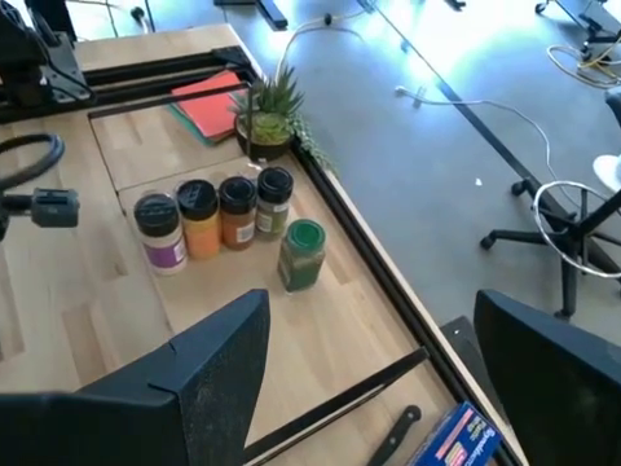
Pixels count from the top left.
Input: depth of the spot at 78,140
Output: Roughly 0.70 meters from the viewpoint.
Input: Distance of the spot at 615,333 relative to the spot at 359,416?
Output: Around 1.56 meters, point to point.
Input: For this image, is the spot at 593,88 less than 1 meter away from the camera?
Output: no
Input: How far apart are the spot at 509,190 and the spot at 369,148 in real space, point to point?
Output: 0.69 meters or so.
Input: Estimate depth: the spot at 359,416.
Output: The spot at 359,416 sits about 0.52 meters away.
